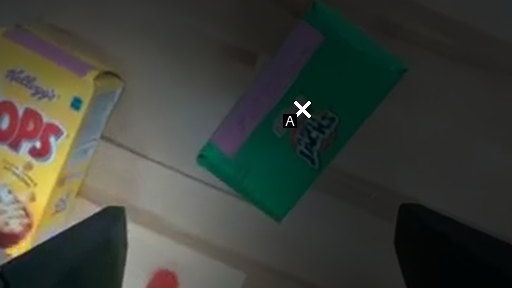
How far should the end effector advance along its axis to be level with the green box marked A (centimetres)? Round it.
Measured along the approach axis, the fingertips are short of the green box marked A by 7 cm.
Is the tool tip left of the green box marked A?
Yep.
